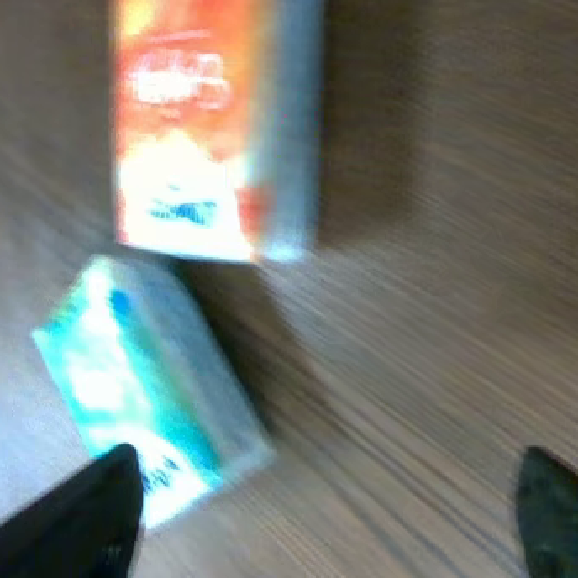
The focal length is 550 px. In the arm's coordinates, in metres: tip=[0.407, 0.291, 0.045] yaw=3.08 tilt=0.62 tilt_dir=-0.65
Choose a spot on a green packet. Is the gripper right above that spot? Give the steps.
Green packet: at (141, 375)
Spot straight below the gripper: (430, 394)
Offset right in the picture ≈ -0.073 m
Offset up in the picture ≈ 0.000 m
Picture right, in the arm's axes = (cos(yaw), sin(yaw)) = (cos(3.08), sin(3.08)) = (-0.998, 0.062)
Picture up, in the arm's axes = (-sin(yaw), cos(yaw)) = (-0.062, -0.998)
Move = offset right * picture right + offset up * picture up = -0.073 * (-0.998, 0.062) + 0.000 * (-0.062, -0.998) = (0.073, -0.005) m
New position = tip + move = (0.407, 0.291) + (0.073, -0.005) = (0.480, 0.286) m
Distance to move = sqrt(0.073^2 + (-0.005)^2) = 0.073 m
Lined up (within 0.02 m)? 0.073 >= 0.02, so no
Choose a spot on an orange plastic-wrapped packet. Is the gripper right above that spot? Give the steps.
Orange plastic-wrapped packet: at (217, 31)
Spot straight below the gripper: (430, 394)
Offset right in the picture ≈ -0.040 m
Offset up in the picture ≈ 0.087 m
Picture right, in the arm's axes = (cos(yaw), sin(yaw)) = (cos(3.08), sin(3.08)) = (-0.998, 0.062)
Picture up, in the arm's axes = (-sin(yaw), cos(yaw)) = (-0.062, -0.998)
Move = offset right * picture right + offset up * picture up = -0.040 * (-0.998, 0.062) + 0.087 * (-0.062, -0.998) = (0.035, -0.089) m
New position = tip + move = (0.407, 0.291) + (0.035, -0.089) = (0.442, 0.202) m
Distance to move = sqrt(0.035^2 + (-0.089)^2) = 0.096 m
Lined up (within 0.02 m)? 0.096 >= 0.02, so no
